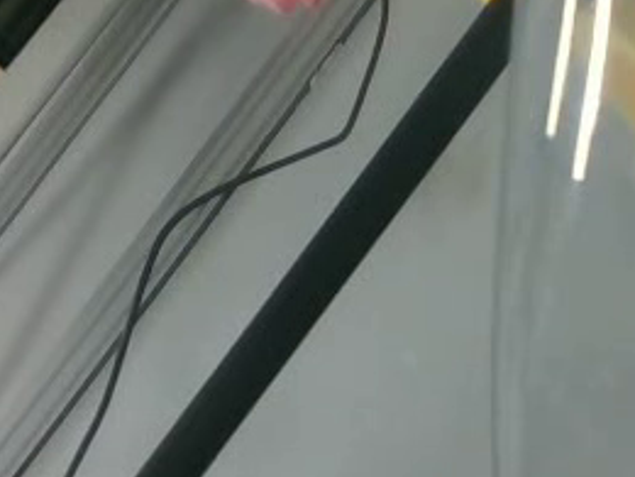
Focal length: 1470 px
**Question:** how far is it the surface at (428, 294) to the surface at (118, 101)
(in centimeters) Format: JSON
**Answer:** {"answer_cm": 175.9}

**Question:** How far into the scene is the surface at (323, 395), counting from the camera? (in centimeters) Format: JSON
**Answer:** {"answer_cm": 161.9}

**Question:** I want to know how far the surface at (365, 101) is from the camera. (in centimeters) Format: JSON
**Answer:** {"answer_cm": 213.4}

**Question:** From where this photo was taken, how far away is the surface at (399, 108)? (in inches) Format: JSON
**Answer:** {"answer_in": 79.6}

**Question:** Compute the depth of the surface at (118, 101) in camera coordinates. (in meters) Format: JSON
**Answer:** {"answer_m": 3.212}

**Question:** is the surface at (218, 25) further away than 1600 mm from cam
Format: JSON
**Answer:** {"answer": true}

